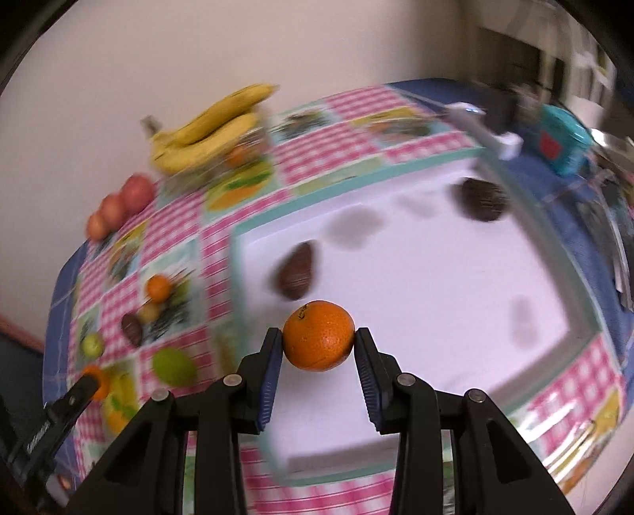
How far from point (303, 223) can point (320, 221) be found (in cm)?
1.7

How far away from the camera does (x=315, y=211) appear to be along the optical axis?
230 millimetres

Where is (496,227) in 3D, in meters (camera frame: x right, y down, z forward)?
(0.170, -0.041, 0.180)

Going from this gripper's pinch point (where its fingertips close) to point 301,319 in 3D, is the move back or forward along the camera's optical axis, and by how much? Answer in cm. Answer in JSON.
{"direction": "back", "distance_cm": 1.9}

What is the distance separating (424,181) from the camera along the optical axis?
0.221m

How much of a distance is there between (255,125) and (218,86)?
0.502 feet

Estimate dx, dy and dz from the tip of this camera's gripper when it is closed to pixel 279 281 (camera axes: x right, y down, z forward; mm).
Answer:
(-29, -29, 55)

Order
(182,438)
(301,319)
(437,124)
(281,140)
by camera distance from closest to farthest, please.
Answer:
(182,438) → (301,319) → (437,124) → (281,140)

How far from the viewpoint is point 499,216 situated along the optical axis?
16.8 centimetres

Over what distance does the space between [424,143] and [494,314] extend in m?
0.212

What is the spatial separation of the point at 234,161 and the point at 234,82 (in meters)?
0.178

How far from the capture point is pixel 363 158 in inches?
10.01

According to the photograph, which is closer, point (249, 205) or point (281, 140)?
point (249, 205)

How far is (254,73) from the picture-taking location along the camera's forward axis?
0.309 m

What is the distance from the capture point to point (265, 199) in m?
0.263

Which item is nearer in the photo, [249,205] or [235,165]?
[249,205]

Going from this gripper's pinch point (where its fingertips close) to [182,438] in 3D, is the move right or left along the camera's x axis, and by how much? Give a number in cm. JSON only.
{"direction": "left", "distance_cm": 4.5}

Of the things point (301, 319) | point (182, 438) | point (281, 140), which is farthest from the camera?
point (281, 140)

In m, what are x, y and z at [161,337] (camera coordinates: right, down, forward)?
(-0.172, 0.073, 0.224)

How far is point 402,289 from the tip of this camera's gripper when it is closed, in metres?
0.088

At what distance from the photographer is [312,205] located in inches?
8.83

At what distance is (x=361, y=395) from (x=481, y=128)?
1.102ft

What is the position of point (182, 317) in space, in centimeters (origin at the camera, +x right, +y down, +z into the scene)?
(-14.2, 4.9, 22.8)

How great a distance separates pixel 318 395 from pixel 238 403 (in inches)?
4.26

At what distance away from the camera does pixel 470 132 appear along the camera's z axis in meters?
0.243

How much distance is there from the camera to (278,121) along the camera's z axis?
370 mm
